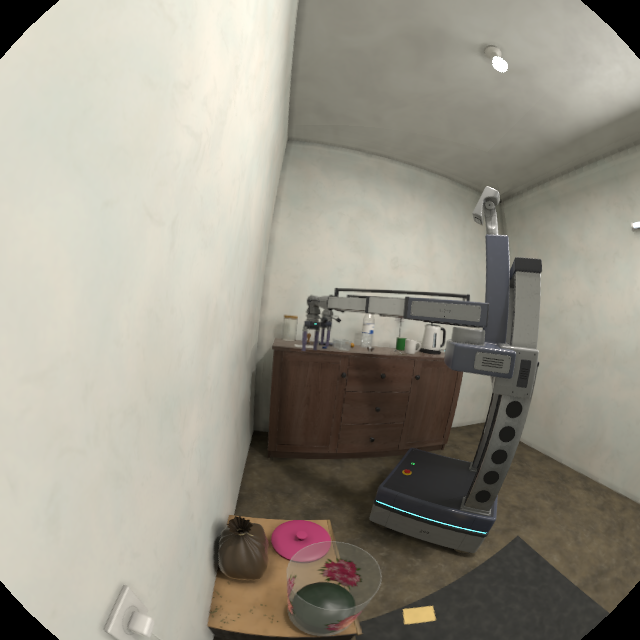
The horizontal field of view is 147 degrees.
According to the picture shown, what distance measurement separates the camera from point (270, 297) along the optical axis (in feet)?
5.978

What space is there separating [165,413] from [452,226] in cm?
249.3

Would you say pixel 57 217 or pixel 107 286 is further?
pixel 107 286

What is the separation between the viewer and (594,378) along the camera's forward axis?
1.000m

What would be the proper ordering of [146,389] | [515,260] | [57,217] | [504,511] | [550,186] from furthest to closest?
[550,186], [504,511], [515,260], [146,389], [57,217]

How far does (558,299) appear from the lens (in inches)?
56.81

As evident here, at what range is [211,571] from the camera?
1.385 ft

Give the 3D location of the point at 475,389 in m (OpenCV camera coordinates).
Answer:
(1.583, 0.708, 2.123)

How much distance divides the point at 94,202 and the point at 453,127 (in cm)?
213.2

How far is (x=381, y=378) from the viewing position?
1.533 metres

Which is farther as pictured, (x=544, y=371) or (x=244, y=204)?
(x=544, y=371)

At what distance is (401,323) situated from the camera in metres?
1.972

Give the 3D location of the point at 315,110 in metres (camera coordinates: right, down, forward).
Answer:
(-0.033, -1.554, 1.386)

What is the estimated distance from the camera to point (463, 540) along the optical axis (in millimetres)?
630

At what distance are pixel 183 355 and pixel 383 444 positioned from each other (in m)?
1.562

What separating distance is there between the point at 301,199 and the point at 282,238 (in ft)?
1.202

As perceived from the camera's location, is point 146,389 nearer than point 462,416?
Yes

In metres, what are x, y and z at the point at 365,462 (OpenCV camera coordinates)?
(0.317, 0.992, 1.518)

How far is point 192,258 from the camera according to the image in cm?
42.0

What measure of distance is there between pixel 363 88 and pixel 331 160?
768 mm

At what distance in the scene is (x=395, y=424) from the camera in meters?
1.564

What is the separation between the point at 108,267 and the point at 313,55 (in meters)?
1.643

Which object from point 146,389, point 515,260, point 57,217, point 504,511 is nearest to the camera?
point 57,217
